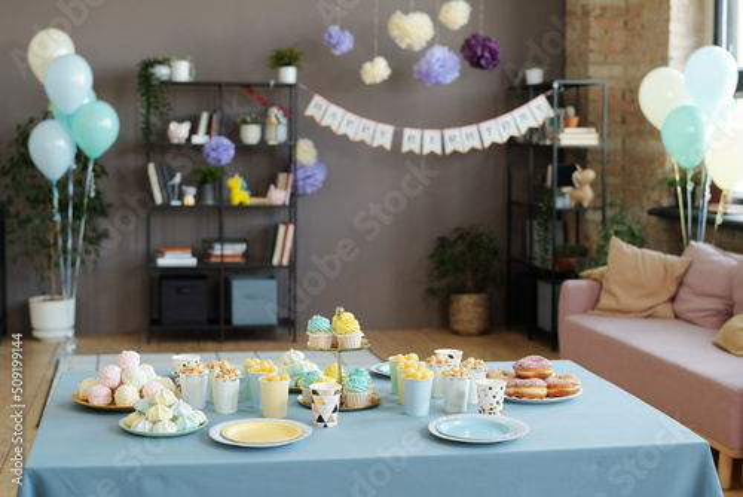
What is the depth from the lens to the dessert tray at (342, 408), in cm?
249.2
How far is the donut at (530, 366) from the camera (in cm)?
264.1
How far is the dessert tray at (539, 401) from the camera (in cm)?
251.0
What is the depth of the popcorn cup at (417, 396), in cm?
238.5
